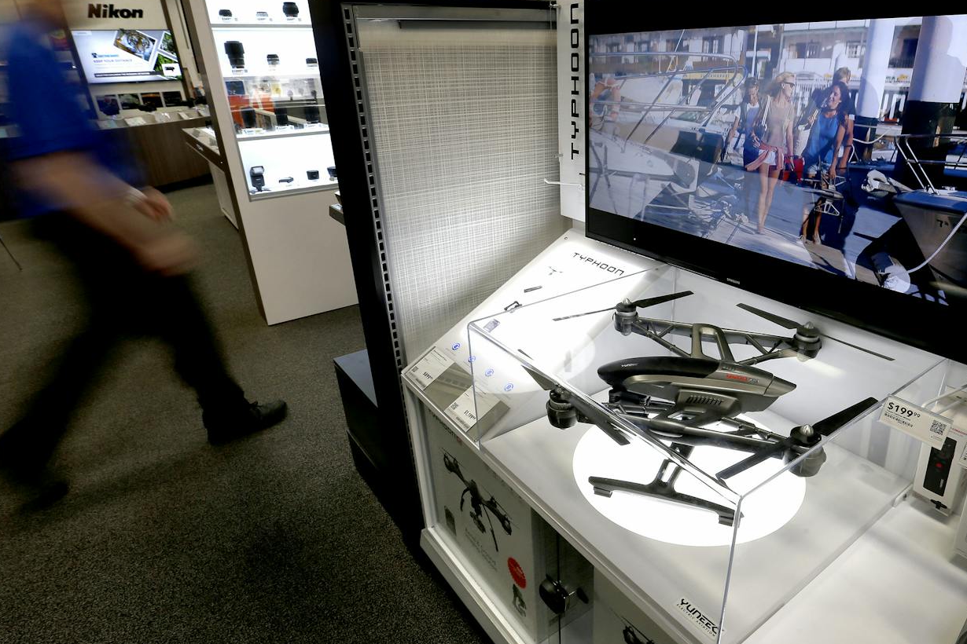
The estimated length of the $199.99 price tag @ column 914, row 421 is 0.09 m.
The nearer to the camera, of the black shoe @ column 22, row 473 and the product packaging box @ column 503, row 535, is the product packaging box.
The Euclidean distance from the $199.99 price tag @ column 914, row 421 to the product packaging box @ column 503, row 535 measures 0.75 m.
